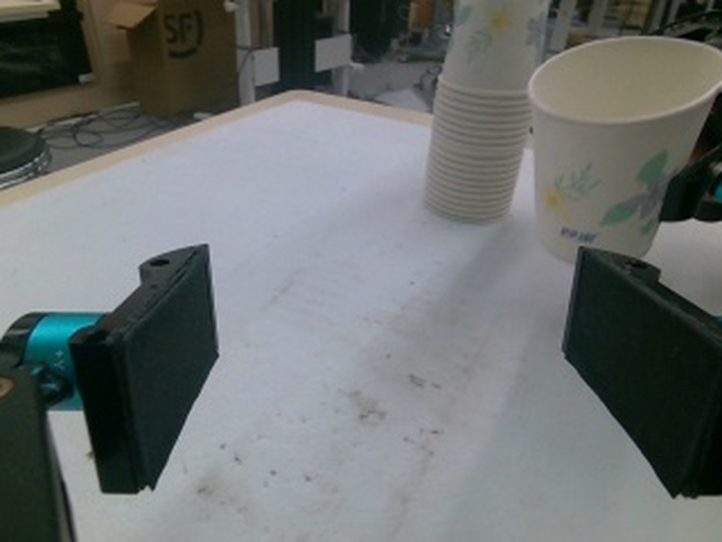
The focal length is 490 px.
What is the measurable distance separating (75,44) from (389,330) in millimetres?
2822

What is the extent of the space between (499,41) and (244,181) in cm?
23.3

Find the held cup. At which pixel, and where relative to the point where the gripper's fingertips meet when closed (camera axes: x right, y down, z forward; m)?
(621,147), offset (0.093, -0.055, 0.076)

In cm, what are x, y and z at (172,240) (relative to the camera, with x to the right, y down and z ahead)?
(-13.3, -2.1, 34.1)

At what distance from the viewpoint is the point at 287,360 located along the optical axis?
251mm

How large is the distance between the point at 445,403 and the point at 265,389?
8.6 centimetres

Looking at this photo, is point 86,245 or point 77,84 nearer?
point 86,245

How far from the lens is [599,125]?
7.36 inches

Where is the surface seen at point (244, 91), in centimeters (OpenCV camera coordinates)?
(-54.4, -83.8, 226.9)

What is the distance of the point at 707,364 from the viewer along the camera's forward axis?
70mm

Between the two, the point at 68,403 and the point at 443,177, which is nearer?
the point at 68,403

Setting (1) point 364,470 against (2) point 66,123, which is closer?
(1) point 364,470

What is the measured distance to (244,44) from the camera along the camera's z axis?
85.55 inches

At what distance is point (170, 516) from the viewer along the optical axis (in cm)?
17.9

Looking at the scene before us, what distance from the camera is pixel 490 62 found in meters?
0.323

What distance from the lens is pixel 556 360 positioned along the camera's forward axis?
10.32 inches

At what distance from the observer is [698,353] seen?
0.071 meters

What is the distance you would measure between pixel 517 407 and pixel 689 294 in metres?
0.178
